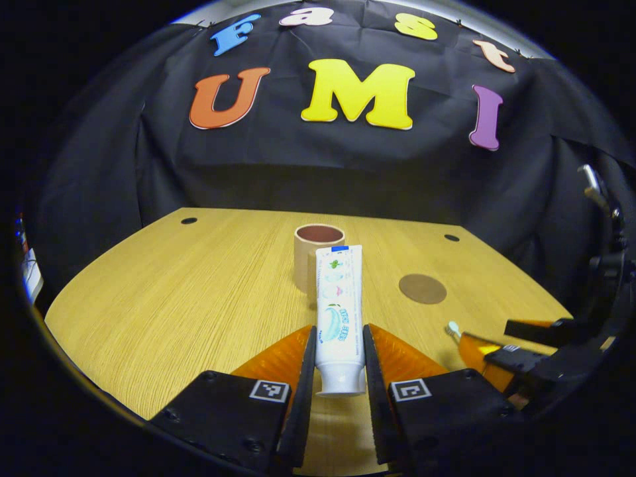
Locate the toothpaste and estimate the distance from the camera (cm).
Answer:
[338, 305], 13.8 cm

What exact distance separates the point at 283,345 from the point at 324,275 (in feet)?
0.219

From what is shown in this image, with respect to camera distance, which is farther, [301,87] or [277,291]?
[301,87]

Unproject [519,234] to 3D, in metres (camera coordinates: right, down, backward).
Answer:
(0.834, -0.026, -0.583)

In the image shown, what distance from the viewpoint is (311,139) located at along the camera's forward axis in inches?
21.99

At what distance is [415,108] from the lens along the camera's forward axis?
48.2 centimetres

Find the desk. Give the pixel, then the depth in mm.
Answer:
(185,292), 278 mm

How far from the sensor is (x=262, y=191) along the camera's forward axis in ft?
2.092

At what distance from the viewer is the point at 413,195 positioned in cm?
61.4

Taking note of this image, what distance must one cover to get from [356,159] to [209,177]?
0.478 meters

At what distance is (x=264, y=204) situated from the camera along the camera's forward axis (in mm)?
660

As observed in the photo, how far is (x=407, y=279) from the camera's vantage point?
0.345m

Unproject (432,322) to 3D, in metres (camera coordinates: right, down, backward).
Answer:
(0.159, 0.136, -0.244)

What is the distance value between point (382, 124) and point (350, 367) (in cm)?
64.5

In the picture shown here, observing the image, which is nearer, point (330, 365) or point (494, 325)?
point (330, 365)

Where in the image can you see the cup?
[306, 264]

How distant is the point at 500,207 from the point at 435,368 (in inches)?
32.59

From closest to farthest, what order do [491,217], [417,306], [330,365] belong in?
[330,365] → [417,306] → [491,217]

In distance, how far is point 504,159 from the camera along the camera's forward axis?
0.489 meters

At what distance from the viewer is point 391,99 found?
1.563ft
